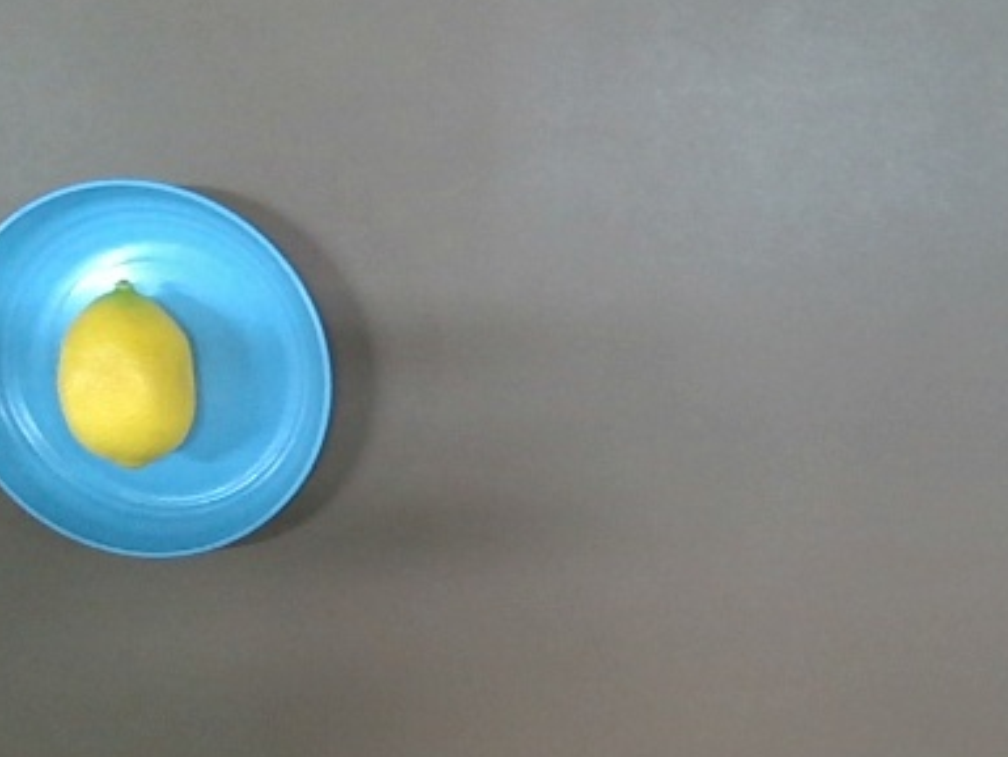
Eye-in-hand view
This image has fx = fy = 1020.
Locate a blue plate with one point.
<250, 433>

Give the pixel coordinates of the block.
This photo doesn't show any block.

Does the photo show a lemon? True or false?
True

